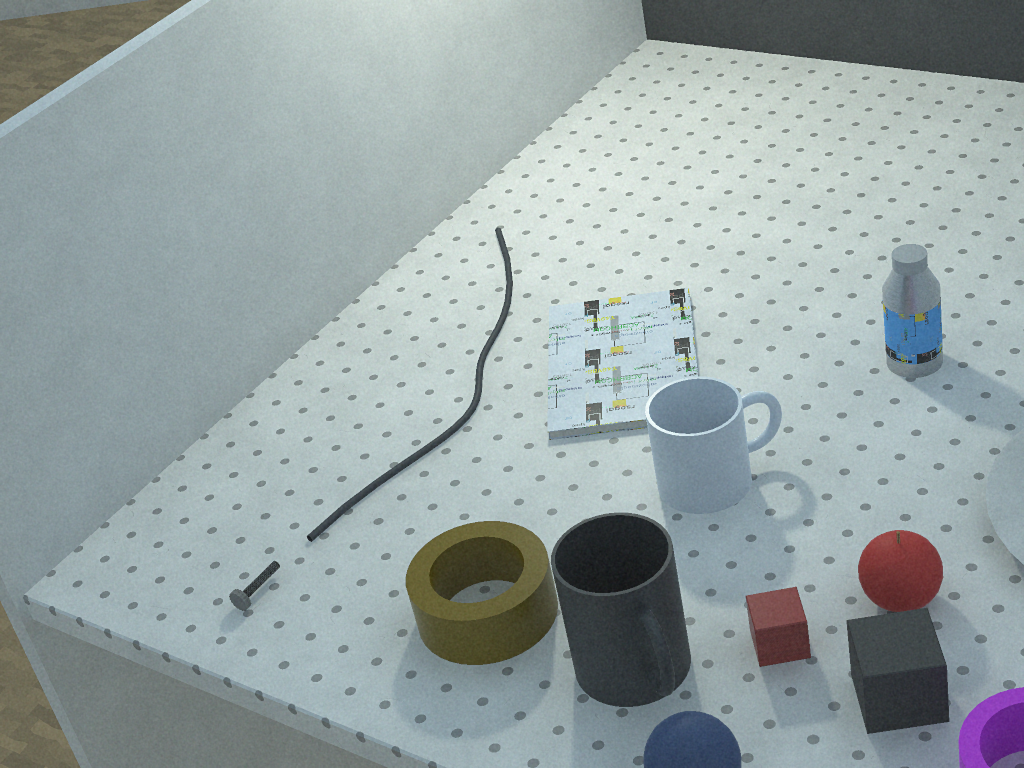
Operator: Depth estimate for the book at (615, 360), please. Answer in m. A rough figure will do.
Robot: From where the picture was taken, the book at (615, 360) is about 1.6 metres away.
Operator: Tell me how far into the scene the mug at (708, 456) sits, measured from the camera. Answer in m. A rough figure will do.
Robot: In camera coordinates, the mug at (708, 456) has a depth of 1.4 metres.
Operator: If I'm looking through this camera, how far away is the point at (723, 647) (m)? A rough figure will do.
Robot: Seen from the camera, the point at (723, 647) lies at a depth of 1.3 metres.
Operator: What is the Euclidean distance between the mug at (708, 456) and the bolt at (244, 595) (m)? A rough figure will do.
Robot: The estimated distance from the bolt at (244, 595) to the mug at (708, 456) is 0.4 metres.
Operator: How do the point at (937, 247) and the point at (994, 490) compare, which is closer to the camera?
Robot: Between the point at (937, 247) and the point at (994, 490), the one closer to the camera is the point at (994, 490).
Operator: Give the depth of the bolt at (244, 595) relative to the camera. Answer in m. A rough figure will do.
Robot: The distance from the camera to the bolt at (244, 595) is 1.4 metres.
Operator: Guess how far the point at (72, 262) is from the lens. Answer in m. A rough figure will do.
Robot: The estimated depth of the point at (72, 262) from the camera is 1.5 metres.
Operator: How much is the distance from the book at (615, 360) to the point at (723, 647) (m)? A rough figure will do.
Robot: The actual distance between the book at (615, 360) and the point at (723, 647) is close to 0.4 metres.
